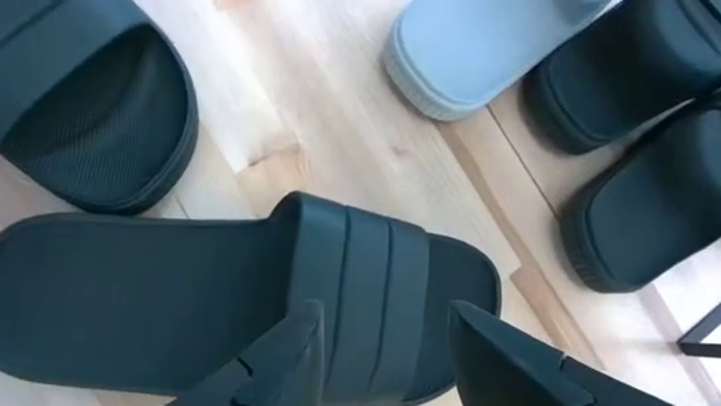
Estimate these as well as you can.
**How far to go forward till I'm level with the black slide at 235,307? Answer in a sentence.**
The black slide at 235,307 is 101 millimetres ahead.

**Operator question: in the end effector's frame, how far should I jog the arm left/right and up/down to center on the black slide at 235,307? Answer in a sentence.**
Move the gripper 71 millimetres left and 51 millimetres down.

